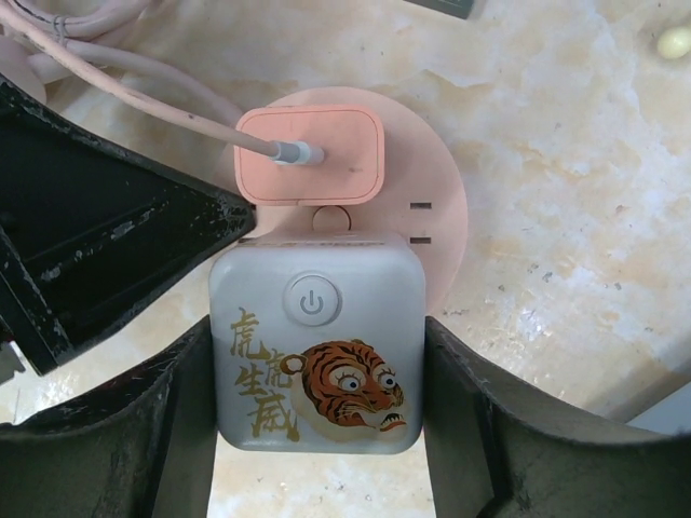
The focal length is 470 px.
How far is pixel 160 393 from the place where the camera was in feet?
0.285

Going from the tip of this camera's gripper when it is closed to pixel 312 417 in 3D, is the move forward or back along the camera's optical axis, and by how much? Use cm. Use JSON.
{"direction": "back", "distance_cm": 3.0}

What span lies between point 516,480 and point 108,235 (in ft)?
0.386

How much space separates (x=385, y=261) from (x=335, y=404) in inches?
1.51

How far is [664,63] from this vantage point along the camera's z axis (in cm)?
18.2

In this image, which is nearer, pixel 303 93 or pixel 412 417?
pixel 412 417

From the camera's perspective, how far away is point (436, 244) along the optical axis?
188 millimetres

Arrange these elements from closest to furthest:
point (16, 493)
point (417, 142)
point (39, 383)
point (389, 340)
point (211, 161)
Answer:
point (16, 493) → point (389, 340) → point (417, 142) → point (211, 161) → point (39, 383)

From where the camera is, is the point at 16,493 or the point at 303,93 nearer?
the point at 16,493

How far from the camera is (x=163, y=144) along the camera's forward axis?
209 mm

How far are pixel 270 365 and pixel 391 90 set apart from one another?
130 mm

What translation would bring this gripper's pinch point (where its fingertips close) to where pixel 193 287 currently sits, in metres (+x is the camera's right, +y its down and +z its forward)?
(-0.064, -0.008, 0.067)

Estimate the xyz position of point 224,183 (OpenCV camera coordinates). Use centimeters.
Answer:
(-5.4, -3.3, 20.8)

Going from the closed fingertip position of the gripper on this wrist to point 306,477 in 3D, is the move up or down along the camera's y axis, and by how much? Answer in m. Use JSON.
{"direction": "down", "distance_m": 0.083}

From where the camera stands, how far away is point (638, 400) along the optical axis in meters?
0.198

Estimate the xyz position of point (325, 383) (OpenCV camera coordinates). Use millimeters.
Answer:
(-5, 31, 117)

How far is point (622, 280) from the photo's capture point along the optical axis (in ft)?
0.633

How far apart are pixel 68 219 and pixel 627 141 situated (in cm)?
20.0

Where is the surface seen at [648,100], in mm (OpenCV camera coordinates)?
(119, -62, 184)

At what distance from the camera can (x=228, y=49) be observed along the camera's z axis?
0.201 metres

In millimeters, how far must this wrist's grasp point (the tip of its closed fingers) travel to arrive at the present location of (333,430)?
38

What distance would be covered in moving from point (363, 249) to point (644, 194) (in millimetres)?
139

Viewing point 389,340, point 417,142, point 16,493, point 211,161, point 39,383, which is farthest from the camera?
point 39,383

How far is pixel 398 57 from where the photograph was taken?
0.193 metres

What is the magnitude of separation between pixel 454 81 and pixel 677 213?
0.341ft

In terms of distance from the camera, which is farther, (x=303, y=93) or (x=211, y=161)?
(x=211, y=161)

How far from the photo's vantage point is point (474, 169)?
0.639 feet
